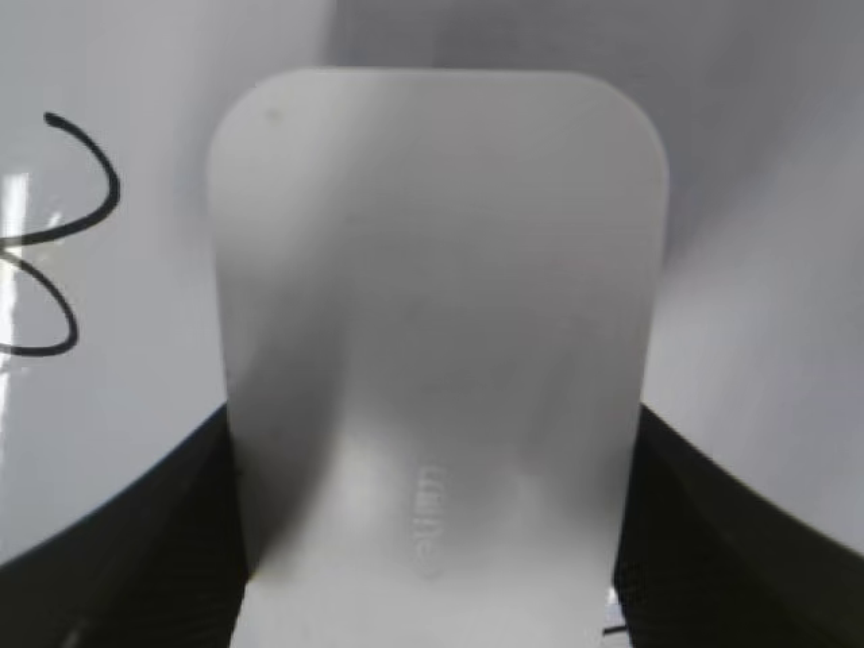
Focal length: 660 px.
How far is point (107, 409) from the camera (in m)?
0.169
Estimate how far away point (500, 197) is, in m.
0.085
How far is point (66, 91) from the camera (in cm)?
14.1
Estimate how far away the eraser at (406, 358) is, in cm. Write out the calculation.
Actual size: about 5.8 cm
Edges: (224, 358), (644, 358)
Apparent size = 644 - 224 = 420 px
Distance = focal length * actual size / apparent size = 660 * 5.8 / 420 = 9.1 cm
